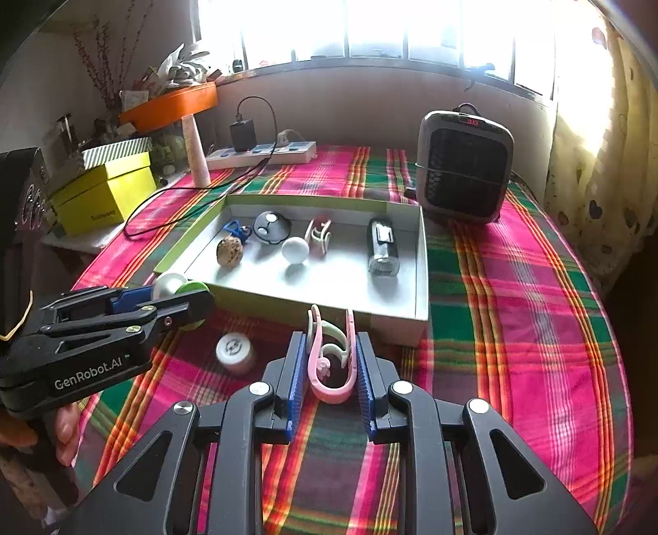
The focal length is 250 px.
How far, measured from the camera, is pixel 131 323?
0.296ft

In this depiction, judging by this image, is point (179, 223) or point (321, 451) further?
point (179, 223)

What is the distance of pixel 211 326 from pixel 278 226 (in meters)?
0.129

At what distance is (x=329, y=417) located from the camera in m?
0.146

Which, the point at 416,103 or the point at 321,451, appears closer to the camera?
the point at 321,451

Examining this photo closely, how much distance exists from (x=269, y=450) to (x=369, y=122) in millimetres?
647

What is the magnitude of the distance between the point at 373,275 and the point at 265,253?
11.5cm

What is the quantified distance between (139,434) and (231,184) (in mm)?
406

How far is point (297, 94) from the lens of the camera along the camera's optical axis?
520mm

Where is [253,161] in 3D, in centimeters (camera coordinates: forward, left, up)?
(46.1, 14.9, 23.2)

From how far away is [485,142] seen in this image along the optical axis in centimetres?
20.9

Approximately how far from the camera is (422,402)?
2.72 inches

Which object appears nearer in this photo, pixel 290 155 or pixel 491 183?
pixel 491 183

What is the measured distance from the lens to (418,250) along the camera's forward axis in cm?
23.9

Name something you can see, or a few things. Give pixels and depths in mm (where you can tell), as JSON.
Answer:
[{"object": "yellow box", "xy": [103, 194]}, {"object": "small white cap", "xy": [235, 352], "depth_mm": 163}, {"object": "grey heater", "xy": [465, 163], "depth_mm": 234}]

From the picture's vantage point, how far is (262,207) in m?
0.300

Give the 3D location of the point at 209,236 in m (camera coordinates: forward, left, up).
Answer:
(0.281, 0.142, 0.048)

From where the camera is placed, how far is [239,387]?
0.532ft
